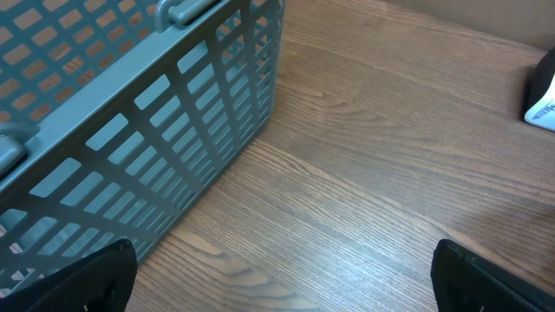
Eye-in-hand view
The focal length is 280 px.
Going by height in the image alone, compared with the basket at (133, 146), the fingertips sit lower.
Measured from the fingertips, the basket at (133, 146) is 6 inches away.
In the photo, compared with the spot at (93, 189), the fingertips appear lower.
